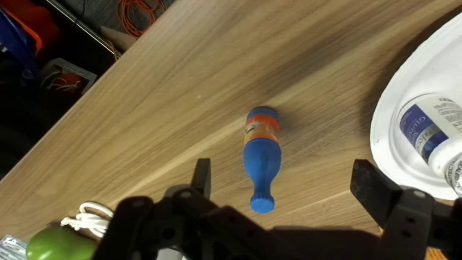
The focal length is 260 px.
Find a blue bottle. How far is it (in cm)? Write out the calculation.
Position in the image: (262, 149)
Edge pixels: (243, 161), (281, 158)
Size in the image = √((281 − 243)² + (161 − 158)²) = 38 px
Actual size ≈ 3.0 cm
Distance = focal length × actual size / size in the image = 260 × 3.0 / 38 = 20.5 cm
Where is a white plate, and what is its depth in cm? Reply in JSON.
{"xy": [428, 74], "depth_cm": 22.5}
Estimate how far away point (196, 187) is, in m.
0.124
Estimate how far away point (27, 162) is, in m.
0.357
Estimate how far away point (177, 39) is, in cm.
23.2
